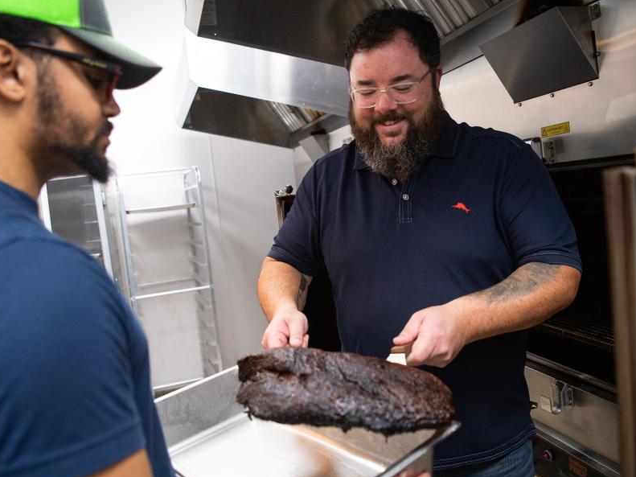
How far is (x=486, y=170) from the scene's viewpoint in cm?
120

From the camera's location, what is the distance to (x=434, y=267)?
1.17m

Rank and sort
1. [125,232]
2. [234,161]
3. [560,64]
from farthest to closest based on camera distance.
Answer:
[234,161], [125,232], [560,64]

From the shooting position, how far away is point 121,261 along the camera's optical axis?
12.0 feet

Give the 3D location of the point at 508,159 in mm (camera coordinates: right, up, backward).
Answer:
(455, 188, -1194)

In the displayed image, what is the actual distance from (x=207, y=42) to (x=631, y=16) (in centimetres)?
154

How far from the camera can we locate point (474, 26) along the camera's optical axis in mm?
1748

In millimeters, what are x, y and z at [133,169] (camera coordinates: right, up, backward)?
(-1401, 524, -3750)

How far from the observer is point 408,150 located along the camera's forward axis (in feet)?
4.07

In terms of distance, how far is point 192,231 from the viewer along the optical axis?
3.86 m

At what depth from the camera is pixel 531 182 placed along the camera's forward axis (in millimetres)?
1150

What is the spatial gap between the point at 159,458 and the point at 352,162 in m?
0.93

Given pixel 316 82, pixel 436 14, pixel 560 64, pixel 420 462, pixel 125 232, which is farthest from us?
pixel 125 232

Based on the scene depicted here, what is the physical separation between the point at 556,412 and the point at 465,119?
116cm

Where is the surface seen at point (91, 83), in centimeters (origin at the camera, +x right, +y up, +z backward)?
(-29, 20, -63)

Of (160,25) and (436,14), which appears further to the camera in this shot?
(160,25)

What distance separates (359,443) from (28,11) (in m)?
0.88

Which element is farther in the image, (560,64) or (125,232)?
(125,232)

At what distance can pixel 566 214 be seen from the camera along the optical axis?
115 cm

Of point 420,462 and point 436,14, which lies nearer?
point 420,462

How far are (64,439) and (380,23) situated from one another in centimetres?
112

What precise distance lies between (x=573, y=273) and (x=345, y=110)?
1398mm

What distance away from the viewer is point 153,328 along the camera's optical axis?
12.5 ft
